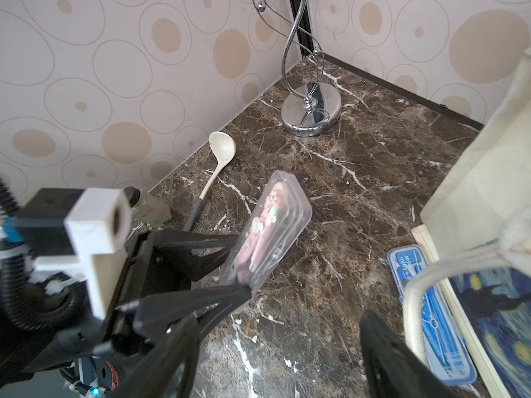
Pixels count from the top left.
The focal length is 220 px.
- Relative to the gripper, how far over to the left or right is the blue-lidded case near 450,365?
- right 20.7 centimetres
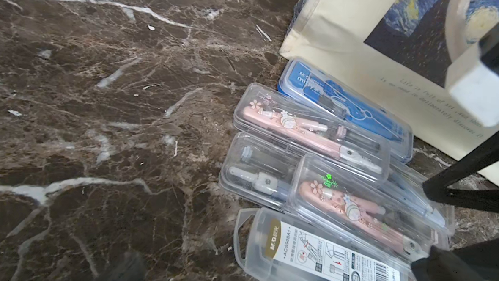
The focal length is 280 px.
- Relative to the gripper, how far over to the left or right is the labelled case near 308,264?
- right 1.6 centimetres
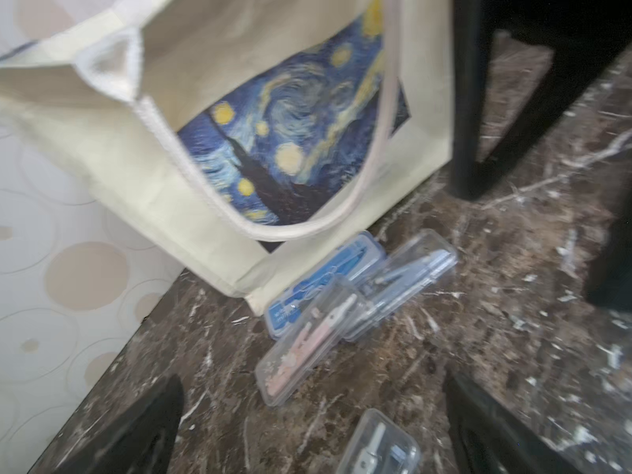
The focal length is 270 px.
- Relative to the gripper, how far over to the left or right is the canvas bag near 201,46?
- left 7.1 centimetres
